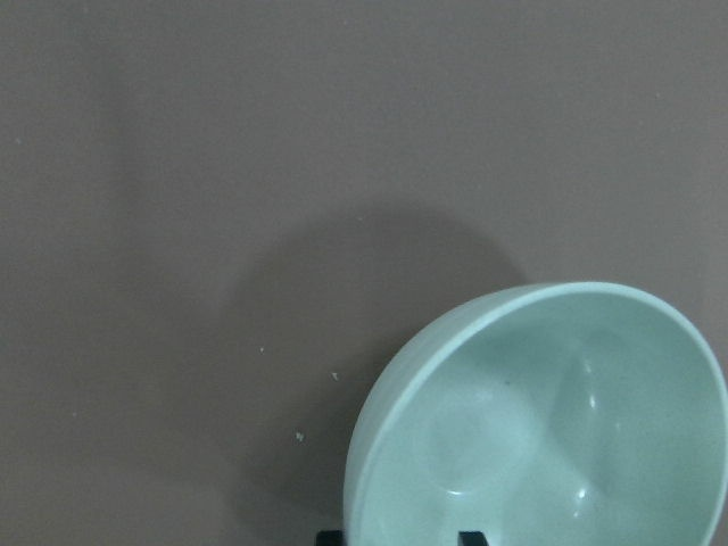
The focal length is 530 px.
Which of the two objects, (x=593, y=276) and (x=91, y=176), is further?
(x=593, y=276)

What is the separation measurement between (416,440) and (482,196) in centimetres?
9.2

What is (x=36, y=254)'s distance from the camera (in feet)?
0.502

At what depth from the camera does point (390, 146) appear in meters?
0.181

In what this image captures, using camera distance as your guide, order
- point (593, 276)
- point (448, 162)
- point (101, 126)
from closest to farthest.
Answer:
1. point (101, 126)
2. point (448, 162)
3. point (593, 276)

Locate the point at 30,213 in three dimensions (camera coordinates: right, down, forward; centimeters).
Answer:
(-9.6, -1.8, 15.1)

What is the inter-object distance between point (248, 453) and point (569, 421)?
0.393ft

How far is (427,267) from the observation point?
7.54 inches

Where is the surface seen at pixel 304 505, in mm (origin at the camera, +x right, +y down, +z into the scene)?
(-22, 83, 190)

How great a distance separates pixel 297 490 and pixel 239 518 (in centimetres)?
2.2

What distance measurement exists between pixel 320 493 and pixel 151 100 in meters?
0.143

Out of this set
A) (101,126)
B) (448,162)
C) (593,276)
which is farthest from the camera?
(593,276)

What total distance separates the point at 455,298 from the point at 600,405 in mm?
68

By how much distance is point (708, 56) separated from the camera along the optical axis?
216mm

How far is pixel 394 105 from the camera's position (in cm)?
17.9

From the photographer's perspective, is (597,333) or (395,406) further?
(597,333)

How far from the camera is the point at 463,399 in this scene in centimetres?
19.5

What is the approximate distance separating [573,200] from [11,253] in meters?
0.192

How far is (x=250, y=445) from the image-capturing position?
18.1cm

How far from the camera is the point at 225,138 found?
16.4 centimetres

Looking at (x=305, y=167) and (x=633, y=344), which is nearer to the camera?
(x=305, y=167)

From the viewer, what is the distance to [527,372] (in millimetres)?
198

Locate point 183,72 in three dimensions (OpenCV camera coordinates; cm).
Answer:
(-5.4, -6.1, 15.8)
